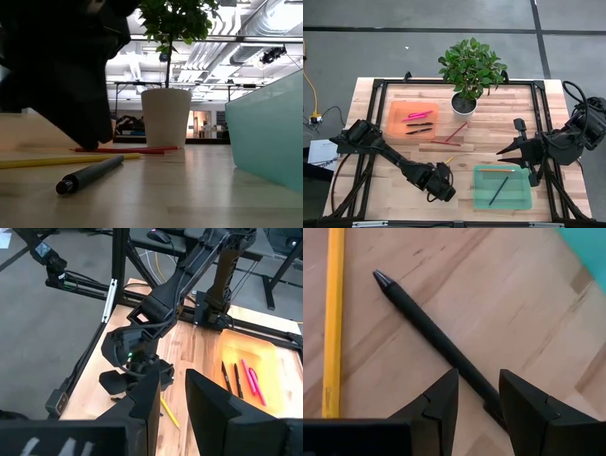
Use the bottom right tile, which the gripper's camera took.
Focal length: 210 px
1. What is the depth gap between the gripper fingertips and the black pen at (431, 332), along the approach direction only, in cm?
1.8cm
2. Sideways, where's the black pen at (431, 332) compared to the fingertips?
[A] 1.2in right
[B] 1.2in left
[B] 1.2in left
